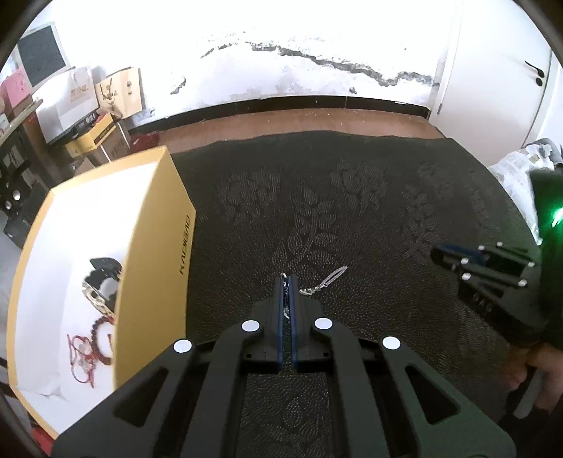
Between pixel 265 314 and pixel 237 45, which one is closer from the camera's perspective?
pixel 265 314

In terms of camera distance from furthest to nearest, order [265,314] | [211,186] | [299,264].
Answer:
[211,186]
[299,264]
[265,314]

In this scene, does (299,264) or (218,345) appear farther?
(299,264)

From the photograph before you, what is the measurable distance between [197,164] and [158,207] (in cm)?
20.0

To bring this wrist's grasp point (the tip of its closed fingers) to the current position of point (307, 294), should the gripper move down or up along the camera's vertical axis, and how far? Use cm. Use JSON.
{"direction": "down", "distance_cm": 3.3}

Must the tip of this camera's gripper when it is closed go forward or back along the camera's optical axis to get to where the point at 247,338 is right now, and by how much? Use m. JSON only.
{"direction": "back", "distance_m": 0.056}

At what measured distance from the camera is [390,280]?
0.218 m

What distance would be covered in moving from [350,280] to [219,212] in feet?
0.610

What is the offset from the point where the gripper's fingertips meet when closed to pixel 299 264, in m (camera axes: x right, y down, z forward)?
(0.019, 0.005, 0.103)

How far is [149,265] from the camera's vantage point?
14.5 centimetres

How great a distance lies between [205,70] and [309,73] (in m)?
0.696

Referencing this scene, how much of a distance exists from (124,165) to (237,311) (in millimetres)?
211

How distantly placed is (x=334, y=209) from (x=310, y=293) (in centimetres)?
11.8

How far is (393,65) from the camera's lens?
110.6 centimetres

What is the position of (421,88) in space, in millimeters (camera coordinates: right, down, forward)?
(1161, -1165, 1234)

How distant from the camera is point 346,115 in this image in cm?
135.1

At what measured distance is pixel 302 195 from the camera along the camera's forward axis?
0.293 m

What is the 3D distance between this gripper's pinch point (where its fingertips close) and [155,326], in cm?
10.7

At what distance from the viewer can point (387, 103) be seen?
1.370 meters

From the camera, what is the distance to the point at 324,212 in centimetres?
27.4

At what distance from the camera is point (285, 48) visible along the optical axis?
1026 millimetres

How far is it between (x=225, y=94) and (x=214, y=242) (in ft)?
4.582

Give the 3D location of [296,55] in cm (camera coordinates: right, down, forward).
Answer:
(9.4, -112.5, 107.9)

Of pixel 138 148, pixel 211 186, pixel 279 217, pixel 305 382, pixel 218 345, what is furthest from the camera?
pixel 138 148

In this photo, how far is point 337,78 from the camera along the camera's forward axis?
1.223m

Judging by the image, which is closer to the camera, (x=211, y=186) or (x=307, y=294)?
(x=307, y=294)

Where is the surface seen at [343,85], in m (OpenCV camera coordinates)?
(0.441, -1.030, 1.274)
